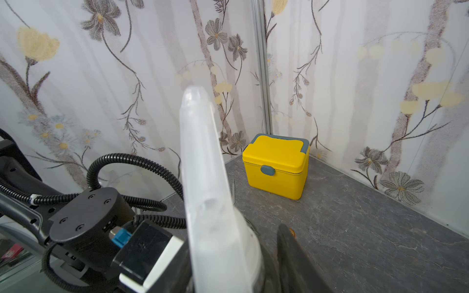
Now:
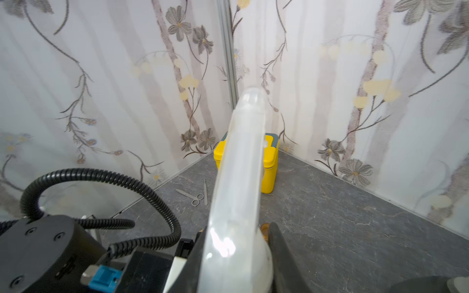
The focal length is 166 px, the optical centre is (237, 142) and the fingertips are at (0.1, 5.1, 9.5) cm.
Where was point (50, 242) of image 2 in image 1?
[101, 205]
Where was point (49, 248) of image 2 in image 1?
[101, 208]
